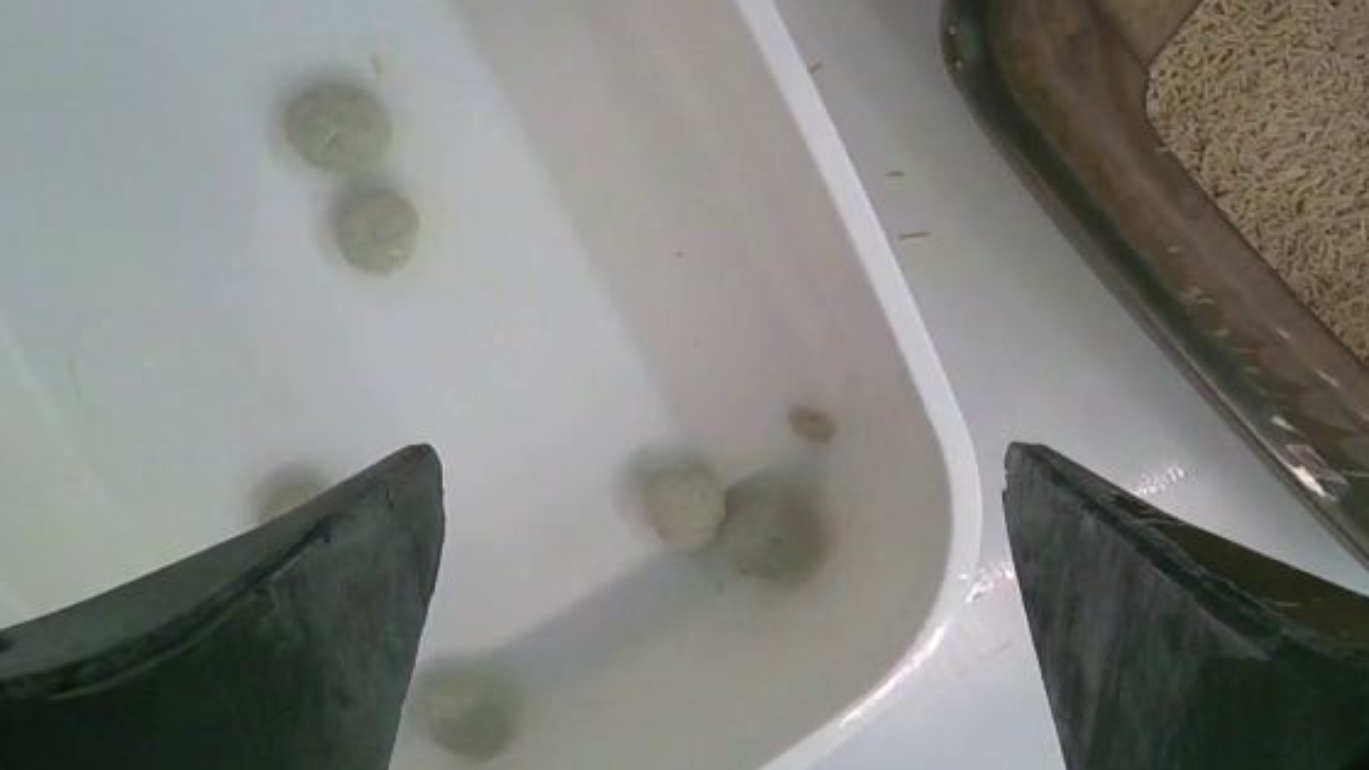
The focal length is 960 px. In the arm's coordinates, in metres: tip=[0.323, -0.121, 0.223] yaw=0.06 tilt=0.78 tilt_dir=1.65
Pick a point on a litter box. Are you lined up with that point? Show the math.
Litter box: pixel (649, 272)
Where the gripper would land if it went straight down: (739, 345)
Error right in the image: about -0.033 m
Error up in the image: about 0.027 m
Image right, in the arm's axes = (cos(yaw), sin(yaw)) = (cos(0.06), sin(0.06)) = (0.998, 0.060)
Image up, in the arm's axes = (-sin(yaw), cos(yaw)) = (-0.060, 0.998)
Move = error right * image right + error up * image up = -0.033 * (0.998, 0.060) + 0.027 * (-0.060, 0.998) = (-0.035, 0.025) m
New position = tip + move = (0.323, -0.121) + (-0.035, 0.025) = (0.288, -0.096) m
Distance to move = sqrt((-0.035)^2 + 0.025^2) = 0.043 m
Lined up (within 0.02 m)? 0.043 >= 0.02, so no
